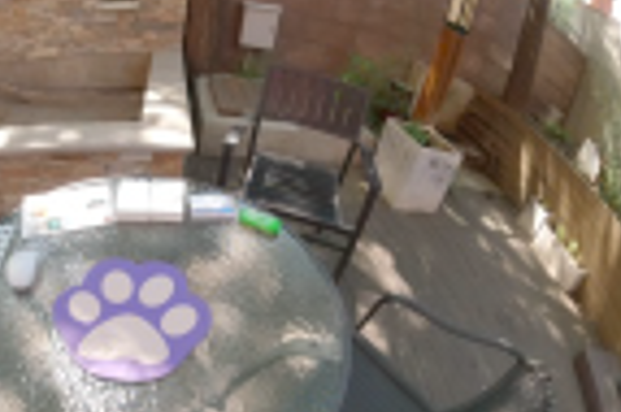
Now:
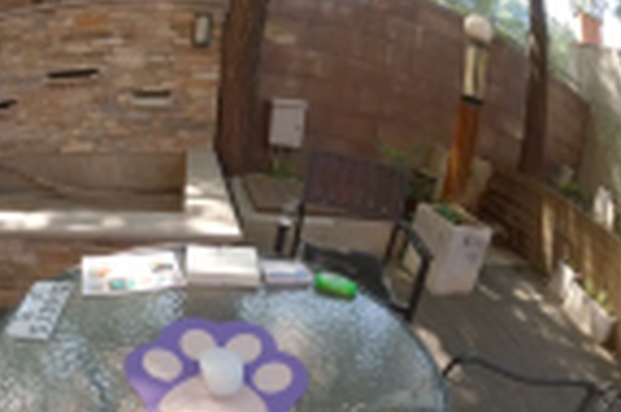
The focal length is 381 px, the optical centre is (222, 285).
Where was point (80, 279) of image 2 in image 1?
[20, 221]
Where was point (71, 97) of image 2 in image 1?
[37, 6]
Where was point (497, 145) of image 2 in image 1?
[482, 70]
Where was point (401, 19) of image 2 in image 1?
out of view
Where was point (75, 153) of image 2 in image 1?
[41, 58]
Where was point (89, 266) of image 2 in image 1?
[29, 207]
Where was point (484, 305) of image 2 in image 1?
[447, 228]
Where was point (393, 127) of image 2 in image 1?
[372, 38]
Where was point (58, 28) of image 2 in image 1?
out of view
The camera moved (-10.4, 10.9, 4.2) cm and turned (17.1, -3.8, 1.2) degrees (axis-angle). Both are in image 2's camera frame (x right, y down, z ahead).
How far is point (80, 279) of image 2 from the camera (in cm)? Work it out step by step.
In image 1: (20, 221)
Lens distortion: too large to triangulate
Depth by eye: about 75.3 cm
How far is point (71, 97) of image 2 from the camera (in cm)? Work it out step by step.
In image 1: (37, 6)
Lens distortion: too large to triangulate
Depth by eye: about 289.6 cm
